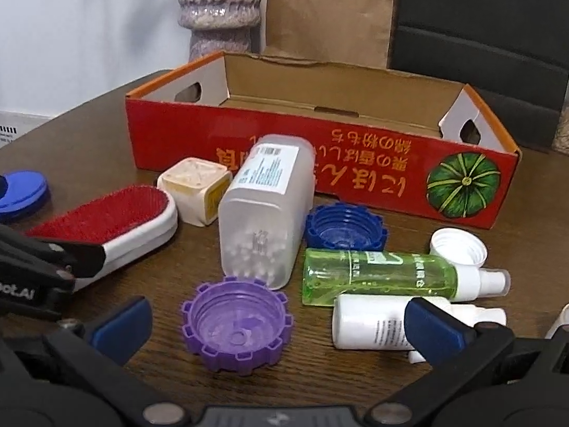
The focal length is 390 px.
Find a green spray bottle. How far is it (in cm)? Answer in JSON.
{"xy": [383, 275], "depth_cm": 20.0}
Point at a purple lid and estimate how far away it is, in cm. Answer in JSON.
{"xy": [238, 325], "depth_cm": 19.0}
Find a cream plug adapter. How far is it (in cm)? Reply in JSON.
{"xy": [195, 188], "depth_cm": 26.2}
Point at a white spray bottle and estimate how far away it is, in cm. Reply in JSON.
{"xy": [375, 322], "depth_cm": 17.8}
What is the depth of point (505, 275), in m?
0.21
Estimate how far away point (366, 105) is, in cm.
48.3
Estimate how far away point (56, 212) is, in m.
0.28
